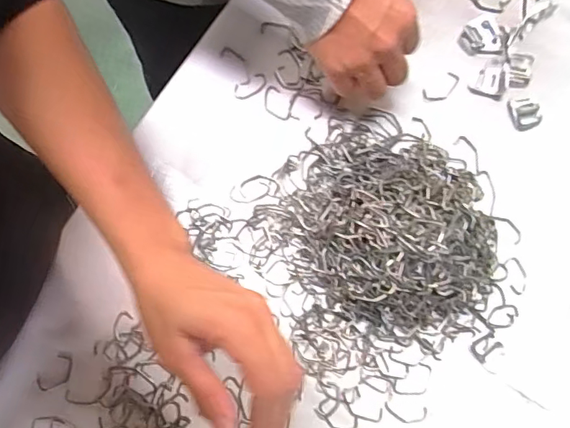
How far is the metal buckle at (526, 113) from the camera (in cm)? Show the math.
Endpoints: (508, 115), (541, 115)
True size ≈ 3.2 cm
Size in pixels = 541 - 508 = 33 px
Focal length ≈ 490 px
Depth = focal length × true size / size in pixels = 490 × 3.2 / 33 = 47.5 cm
